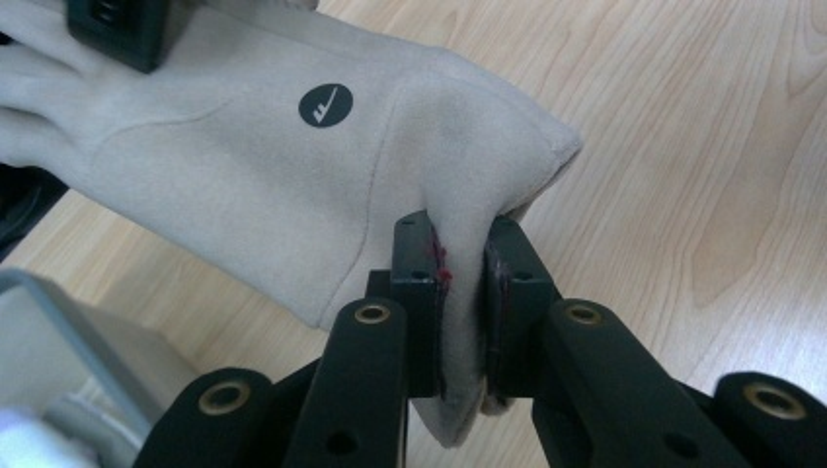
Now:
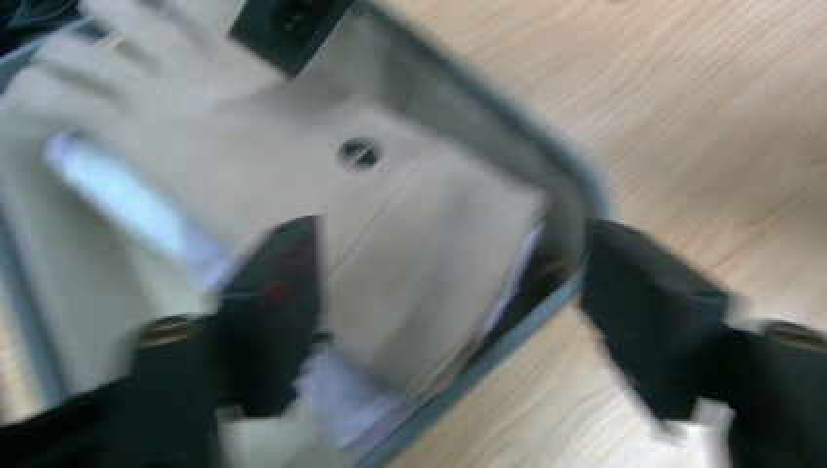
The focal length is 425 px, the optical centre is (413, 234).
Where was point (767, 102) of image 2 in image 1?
[630, 229]
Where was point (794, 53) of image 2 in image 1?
[643, 149]
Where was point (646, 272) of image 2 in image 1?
on the gripper
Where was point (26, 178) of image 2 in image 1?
out of view
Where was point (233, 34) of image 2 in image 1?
moved
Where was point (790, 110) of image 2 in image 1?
[659, 232]
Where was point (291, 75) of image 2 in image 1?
moved
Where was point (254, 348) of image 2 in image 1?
on the gripper
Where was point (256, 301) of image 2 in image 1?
on the gripper
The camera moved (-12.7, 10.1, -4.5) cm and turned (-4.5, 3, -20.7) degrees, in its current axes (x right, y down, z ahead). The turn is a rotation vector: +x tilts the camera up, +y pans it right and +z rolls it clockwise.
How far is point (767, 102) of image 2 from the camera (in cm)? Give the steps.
Match in image 1: (630, 229)
Lens distortion: small
Without the rotation = (630, 229) rotated by (4.5, -3, 20.7) degrees = (597, 268)
Parallax in x = 597 - 767 = -170 px
Pixels from centre = 597 - 413 = 184 px
Depth = (focal length * move right - pixels from centre * move ahead) / parallax = (425 * (-12.7) - 184 * (-4.5)) / (-170) = (-5397.5 - (-828)) / (-170) = -4569.5 / (-170) = 26.9 cm
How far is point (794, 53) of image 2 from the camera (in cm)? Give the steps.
Match in image 1: (643, 149)
Lens distortion: small
Without the rotation = (643, 149) rotated by (4.5, -3, 20.7) degrees = (638, 199)
Parallax in x = 638 - 794 = -156 px
Pixels from centre = 638 - 413 = 225 px
Depth = (focal length * move right - pixels from centre * move ahead) / parallax = (425 * (-12.7) - 225 * (-4.5)) / (-156) = (-5397.5 - (-1012.5)) / (-156) = -4385 / (-156) = 28.1 cm
